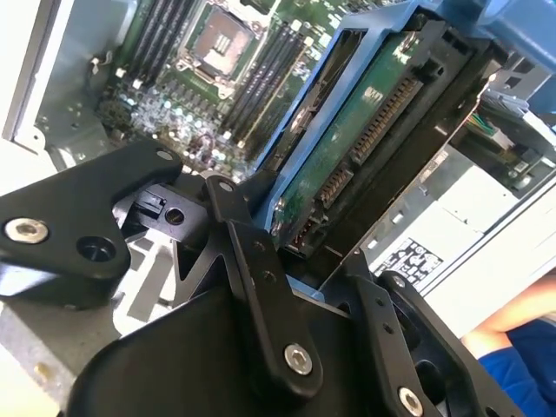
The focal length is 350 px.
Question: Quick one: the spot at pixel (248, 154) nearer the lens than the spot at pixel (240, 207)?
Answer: no

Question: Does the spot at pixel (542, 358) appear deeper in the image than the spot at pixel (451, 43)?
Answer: yes

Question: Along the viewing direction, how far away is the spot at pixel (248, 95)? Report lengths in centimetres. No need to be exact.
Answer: 41

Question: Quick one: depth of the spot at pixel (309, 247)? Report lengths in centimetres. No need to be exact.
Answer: 12

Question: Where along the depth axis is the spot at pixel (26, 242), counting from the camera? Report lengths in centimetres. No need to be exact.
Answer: 6

